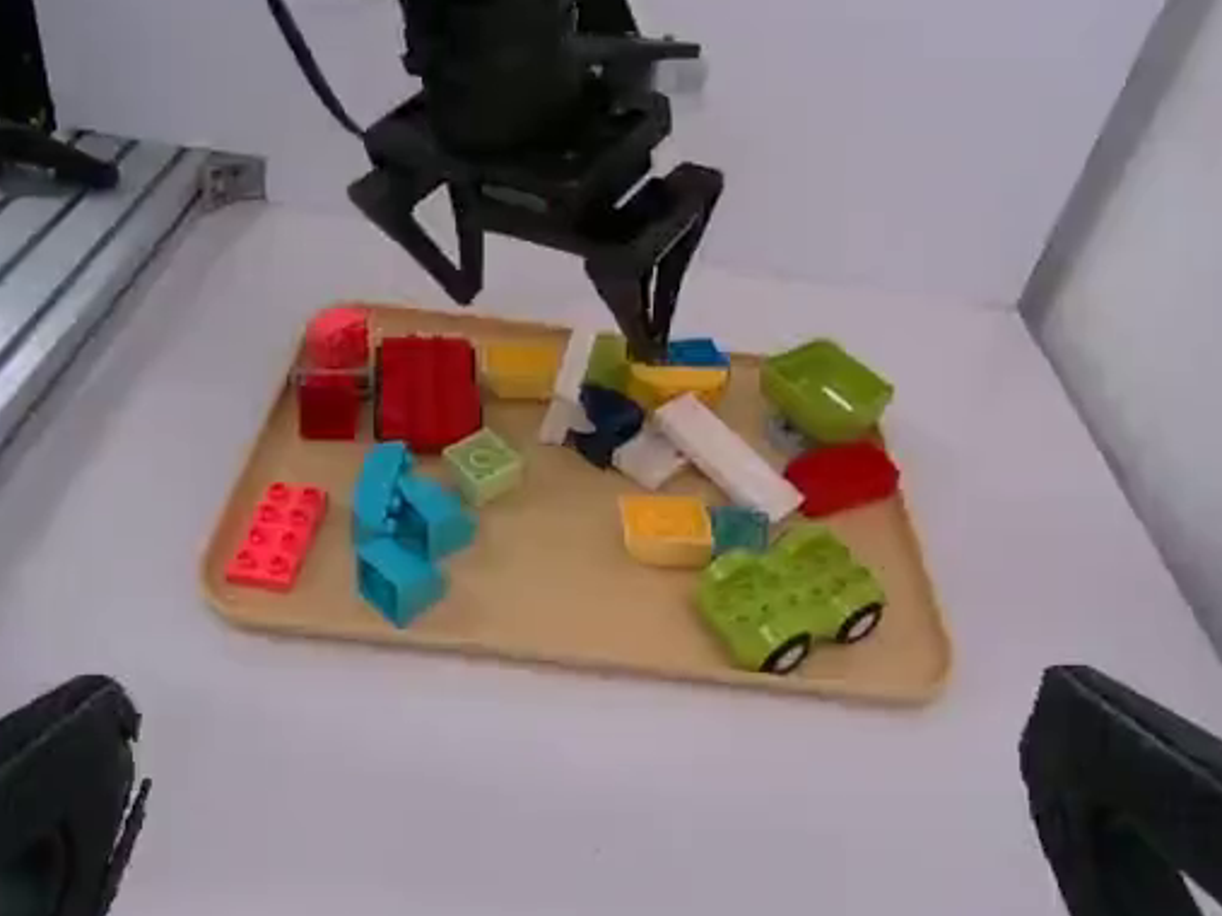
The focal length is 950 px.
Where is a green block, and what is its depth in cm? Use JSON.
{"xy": [830, 396], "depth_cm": 59.0}
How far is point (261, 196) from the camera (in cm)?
76.2
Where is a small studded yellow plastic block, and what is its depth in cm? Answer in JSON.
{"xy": [664, 524], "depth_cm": 50.8}
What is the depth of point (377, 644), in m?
0.45
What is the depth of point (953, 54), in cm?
67.2
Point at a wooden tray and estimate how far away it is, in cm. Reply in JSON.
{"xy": [545, 589], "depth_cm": 49.0}
